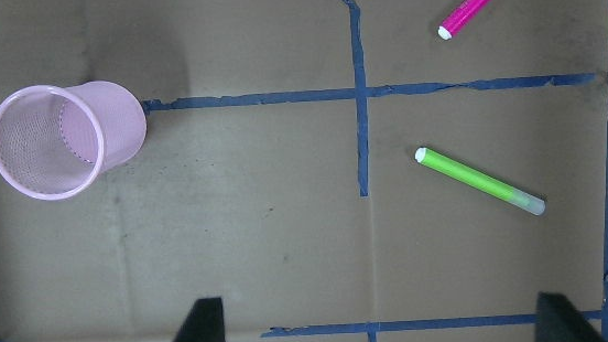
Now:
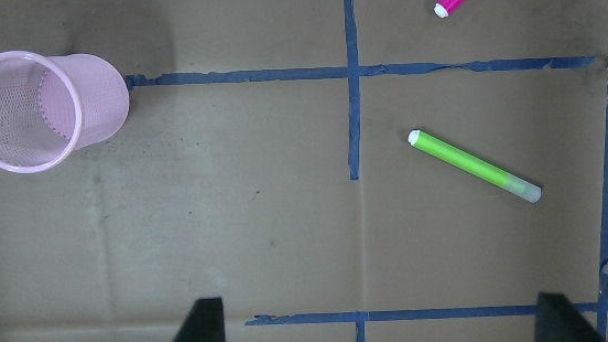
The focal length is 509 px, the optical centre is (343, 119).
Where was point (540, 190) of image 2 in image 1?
[544, 203]
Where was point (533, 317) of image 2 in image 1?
[537, 321]
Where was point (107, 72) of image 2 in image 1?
[125, 98]
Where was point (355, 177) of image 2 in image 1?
[364, 193]
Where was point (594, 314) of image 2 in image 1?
[598, 321]
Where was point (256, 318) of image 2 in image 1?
[271, 330]
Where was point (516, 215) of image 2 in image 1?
[520, 228]
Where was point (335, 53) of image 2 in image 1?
[343, 75]
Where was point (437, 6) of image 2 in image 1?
[441, 28]
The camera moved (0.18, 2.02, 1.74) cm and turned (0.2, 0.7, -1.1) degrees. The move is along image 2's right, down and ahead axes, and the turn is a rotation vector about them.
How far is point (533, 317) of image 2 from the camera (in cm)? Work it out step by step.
Match in image 1: (537, 321)
Lens distortion: small
With the camera's turn undone = (537, 321) rotated by (-0.2, -0.7, 1.1) degrees = (526, 326)
Shift in y = 326 - 317 = 9 px, too small to triangulate
Depth by eye: about 49.8 cm
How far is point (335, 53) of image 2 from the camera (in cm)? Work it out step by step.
Match in image 1: (343, 75)
Lens distortion: small
With the camera's turn undone = (343, 75) rotated by (-0.2, -0.7, 1.1) degrees = (338, 77)
Shift in y = 77 - 53 = 24 px
Pixels from centre = 77 - 119 = -42 px
Depth = (focal length * move down - pixels from centre * move ahead) / shift = (509 * 2.02 - (-42) * 1.74) / 24 = (1028.18 - (-73.08)) / 24 = 1101.26 / 24 = 45.9 cm
